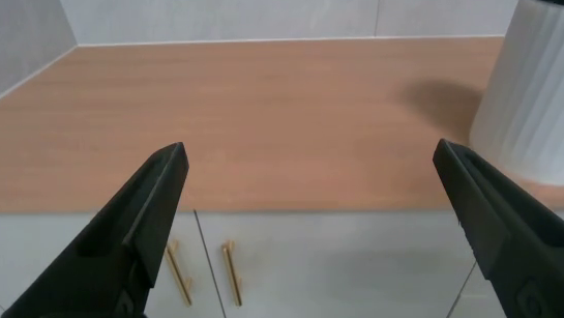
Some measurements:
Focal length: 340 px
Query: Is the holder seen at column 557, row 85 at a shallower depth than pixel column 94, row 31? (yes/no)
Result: yes
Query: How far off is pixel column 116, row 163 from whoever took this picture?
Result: 47 centimeters
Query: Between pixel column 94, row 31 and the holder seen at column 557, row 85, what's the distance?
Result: 98 centimeters
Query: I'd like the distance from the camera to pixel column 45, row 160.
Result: 48 centimeters
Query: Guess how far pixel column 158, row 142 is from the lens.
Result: 50 centimeters
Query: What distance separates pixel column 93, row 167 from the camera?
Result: 46 centimeters
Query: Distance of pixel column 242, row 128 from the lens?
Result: 53 centimeters
